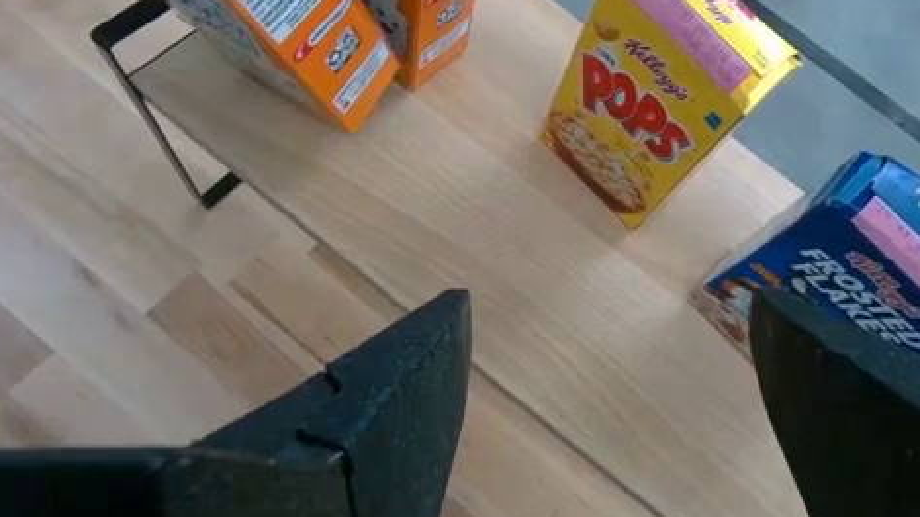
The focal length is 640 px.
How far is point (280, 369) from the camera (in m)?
0.399
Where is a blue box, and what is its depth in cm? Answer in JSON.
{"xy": [870, 245], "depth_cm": 21.7}
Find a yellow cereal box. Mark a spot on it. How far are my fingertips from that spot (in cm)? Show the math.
Where the fingertips would meet: at (619, 312), depth ≈ 10.9 cm
Yellow cereal box: at (678, 63), depth ≈ 23.7 cm
Ahead = object depth - fingertip depth = 23.7 - 10.9 = 12.8 cm
Right of the fingertips ≈ 3.4 cm
Down from the fingertips ≈ -7.1 cm
Total distance = sqrt(ahead^2 + right^2 + down^2) = sqrt(12.8^2 + 3.4^2 + (-7.1)^2) = 15.0 cm
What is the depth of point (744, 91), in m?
0.226
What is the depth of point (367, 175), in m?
0.308
